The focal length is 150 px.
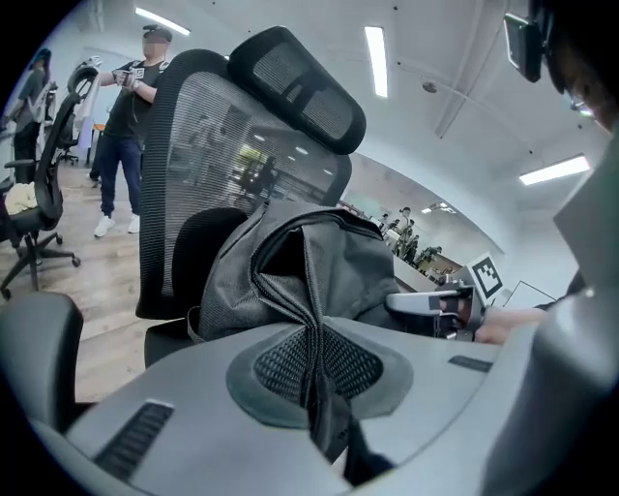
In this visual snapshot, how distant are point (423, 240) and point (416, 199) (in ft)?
4.736

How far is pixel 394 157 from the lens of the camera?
8.328ft

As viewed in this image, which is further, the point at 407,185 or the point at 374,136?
the point at 407,185

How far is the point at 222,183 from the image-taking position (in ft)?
0.761

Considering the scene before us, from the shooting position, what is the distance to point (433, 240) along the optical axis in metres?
4.151

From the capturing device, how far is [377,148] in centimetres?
264.4

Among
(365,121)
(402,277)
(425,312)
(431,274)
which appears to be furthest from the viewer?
(431,274)

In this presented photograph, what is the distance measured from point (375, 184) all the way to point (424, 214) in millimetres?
1973

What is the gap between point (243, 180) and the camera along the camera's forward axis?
0.259m

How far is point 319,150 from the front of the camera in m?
0.350

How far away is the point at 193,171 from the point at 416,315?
15.73 inches

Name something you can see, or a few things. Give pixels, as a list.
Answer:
- bag [319,265]
- person [131,127]
- fabric [315,368]

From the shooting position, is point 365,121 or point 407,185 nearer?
point 365,121

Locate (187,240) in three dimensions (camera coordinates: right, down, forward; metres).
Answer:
(-0.218, -0.010, 0.212)

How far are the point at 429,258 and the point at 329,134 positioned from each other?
519.2cm

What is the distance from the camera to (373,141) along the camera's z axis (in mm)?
2647

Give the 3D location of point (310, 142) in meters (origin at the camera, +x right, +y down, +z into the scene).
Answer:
(0.000, -0.264, 0.326)

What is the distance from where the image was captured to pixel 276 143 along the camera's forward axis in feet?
0.904
